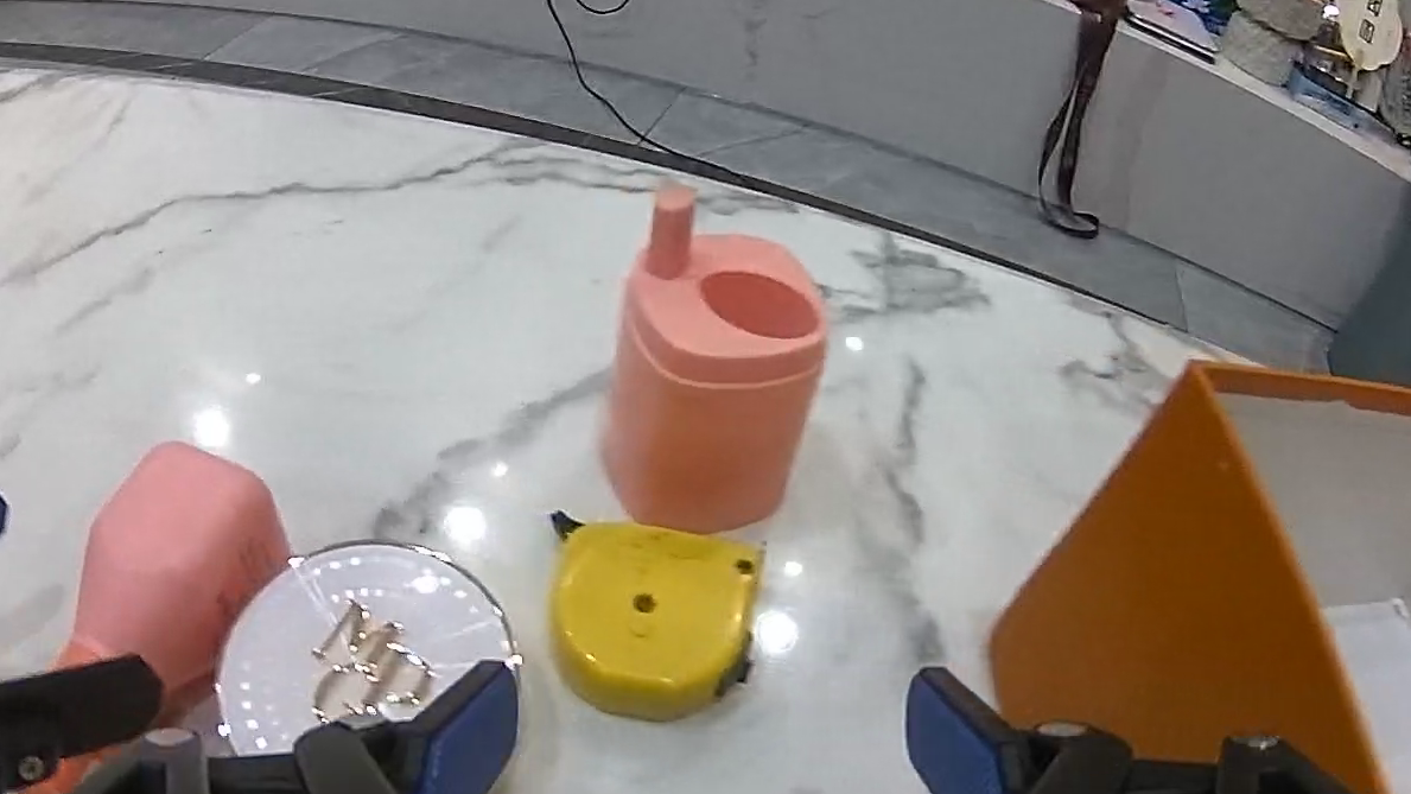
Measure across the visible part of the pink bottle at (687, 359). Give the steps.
True size ≈ 5.3 cm
Edge pixels: (617, 348), (818, 381)
Size in pixels = sqrt((818 - 617)^2 + (381 - 348)^2) = 204 px
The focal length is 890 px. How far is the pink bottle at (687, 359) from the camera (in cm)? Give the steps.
Depth = focal length * true size / size in pixels = 890 * 5.3 / 204 = 23.1 cm
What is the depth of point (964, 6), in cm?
103.4
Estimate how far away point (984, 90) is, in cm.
111.3
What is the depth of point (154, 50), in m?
1.199
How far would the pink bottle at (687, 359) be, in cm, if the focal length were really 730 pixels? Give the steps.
Depth = focal length * true size / size in pixels = 730 * 5.3 / 204 = 19.0 cm
